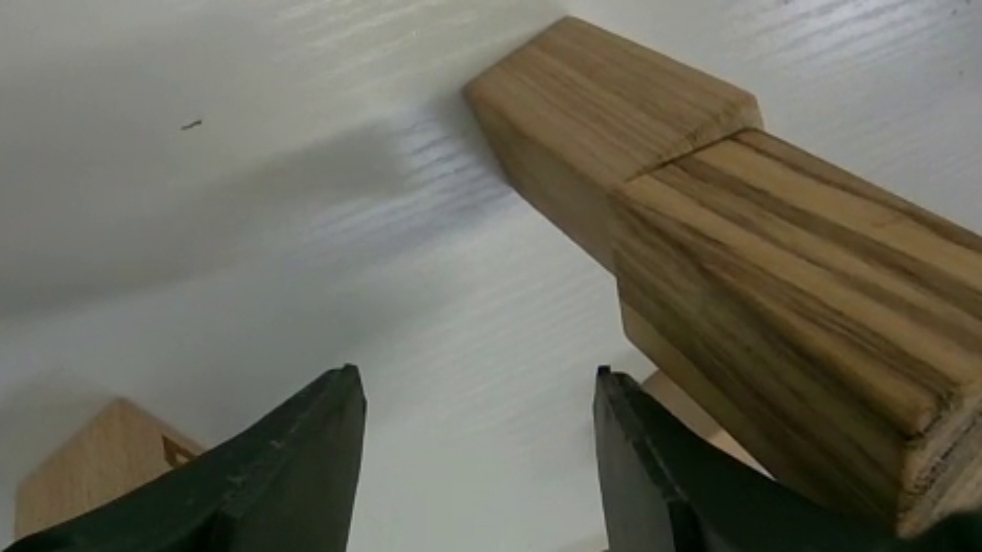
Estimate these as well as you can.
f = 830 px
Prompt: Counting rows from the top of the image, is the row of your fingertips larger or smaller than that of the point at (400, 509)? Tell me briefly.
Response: The row number is smaller for the fingertips.

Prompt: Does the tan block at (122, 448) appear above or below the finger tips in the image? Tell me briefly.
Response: In the image, the tan block at (122, 448) is below the finger tips.

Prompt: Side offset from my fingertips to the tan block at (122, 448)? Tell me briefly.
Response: Measured sideways from the fingers, the position of the tan block at (122, 448) is 69mm left.

